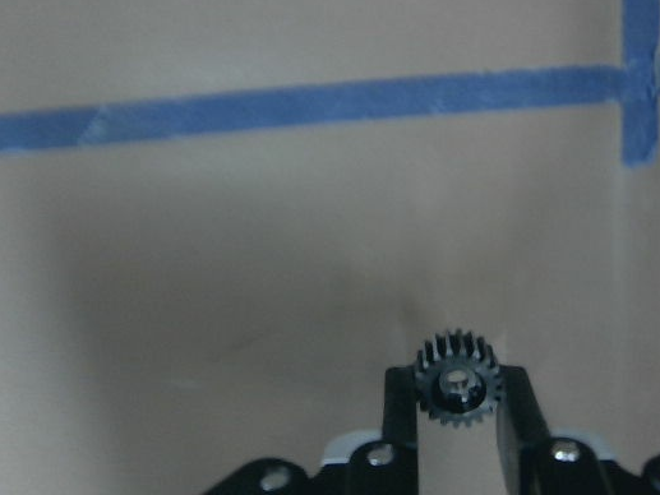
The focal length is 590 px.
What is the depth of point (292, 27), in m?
0.146
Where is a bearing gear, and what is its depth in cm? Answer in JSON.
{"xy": [458, 379], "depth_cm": 14.8}
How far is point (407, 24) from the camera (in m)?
0.147
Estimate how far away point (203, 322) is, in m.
0.164
